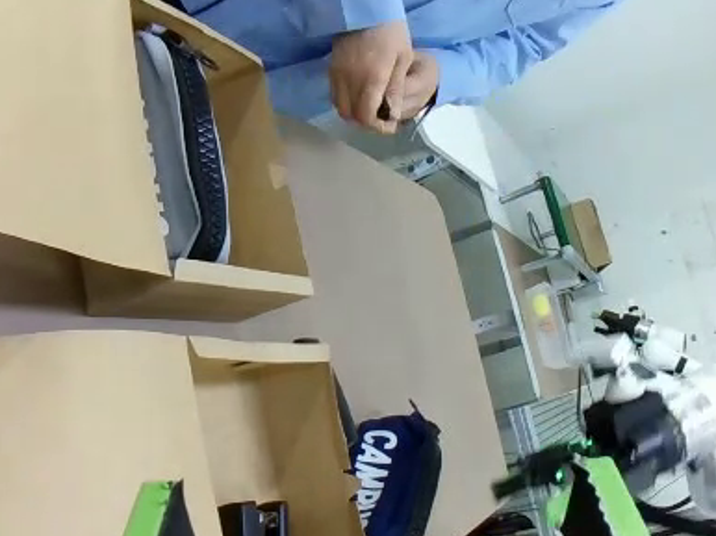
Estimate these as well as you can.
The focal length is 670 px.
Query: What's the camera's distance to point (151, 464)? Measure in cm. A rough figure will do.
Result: Around 35 cm.
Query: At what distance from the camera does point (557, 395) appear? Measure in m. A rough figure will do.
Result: It's 2.07 m away.
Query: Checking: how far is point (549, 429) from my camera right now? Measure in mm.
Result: Estimated at 2129 mm.
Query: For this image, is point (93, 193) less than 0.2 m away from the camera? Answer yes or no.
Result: No.
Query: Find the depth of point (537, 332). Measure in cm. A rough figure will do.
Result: Roughly 205 cm from the viewpoint.
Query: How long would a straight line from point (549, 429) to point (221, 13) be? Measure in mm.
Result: I get 1810 mm.
